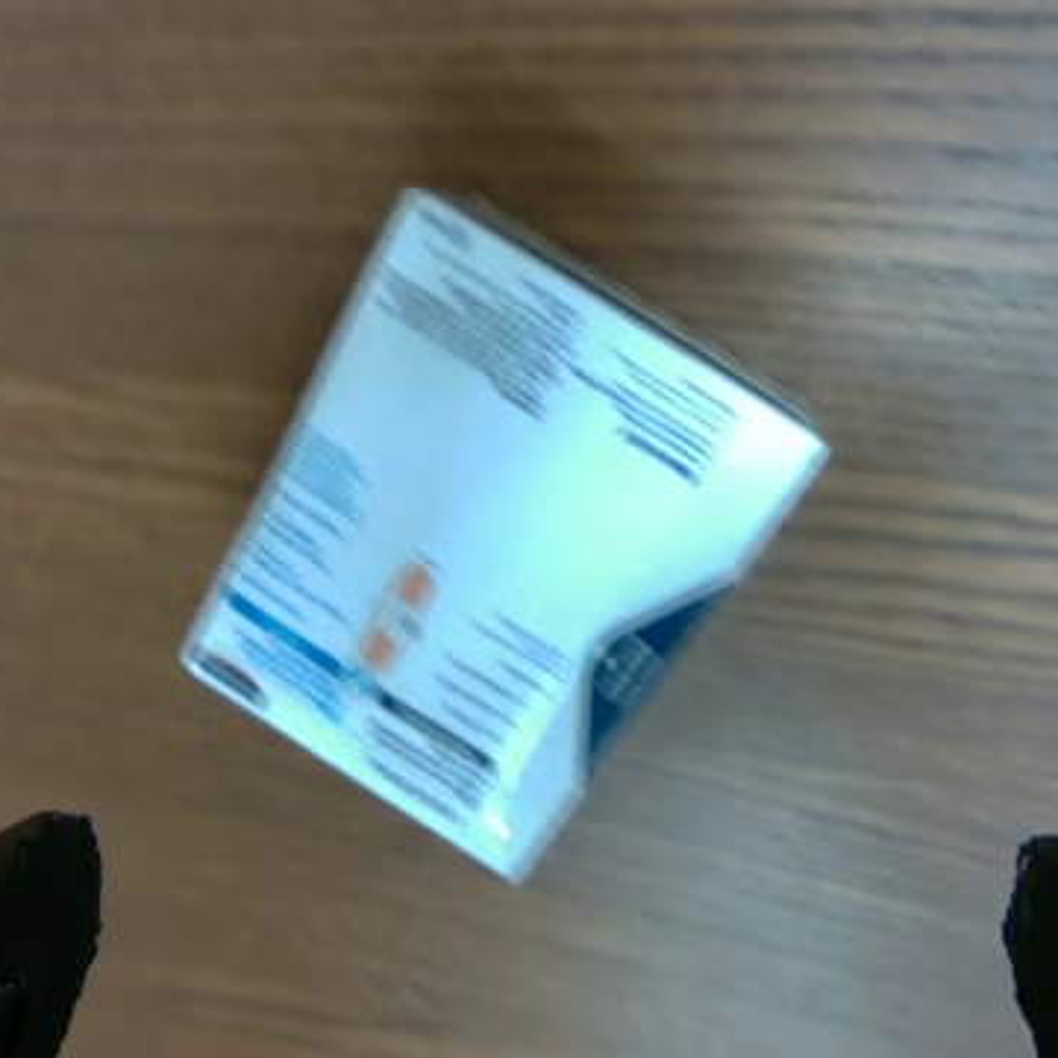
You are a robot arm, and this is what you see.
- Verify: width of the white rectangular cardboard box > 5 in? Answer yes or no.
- no
